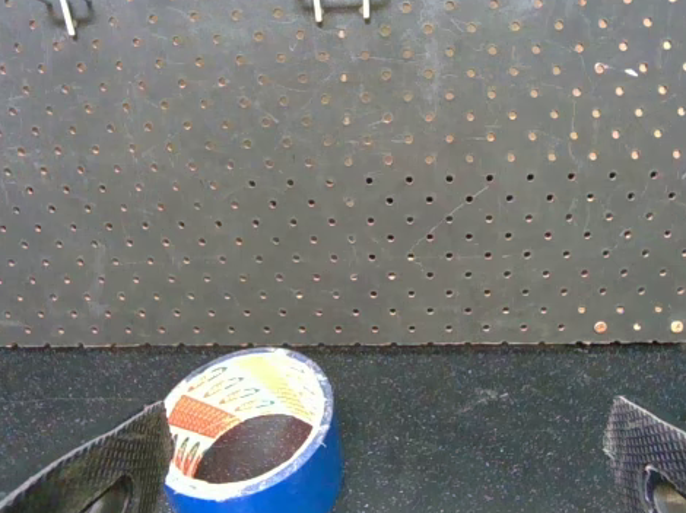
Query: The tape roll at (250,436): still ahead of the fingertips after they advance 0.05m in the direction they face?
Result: Yes.
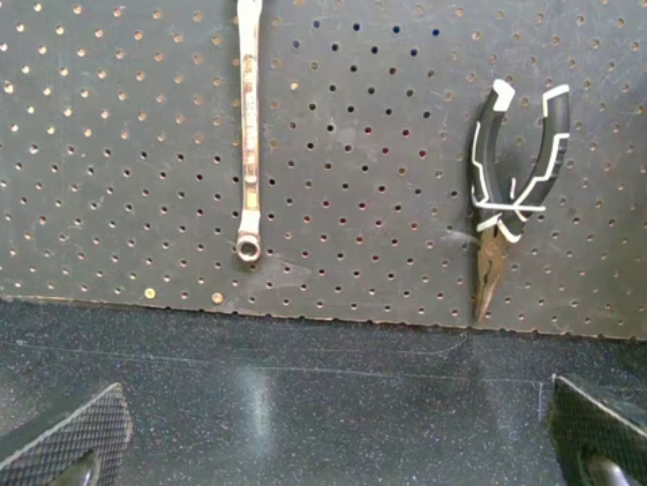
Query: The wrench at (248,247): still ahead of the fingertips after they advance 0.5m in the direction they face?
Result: No.
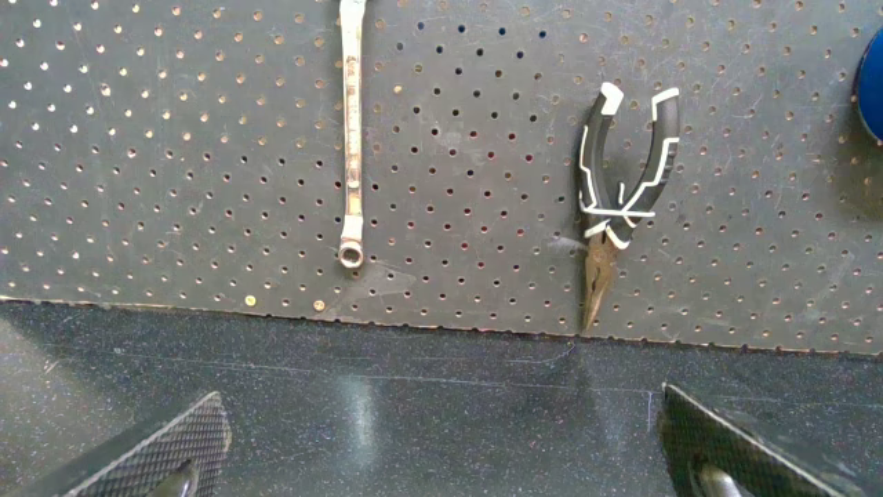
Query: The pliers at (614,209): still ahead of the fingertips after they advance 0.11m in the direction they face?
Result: Yes.
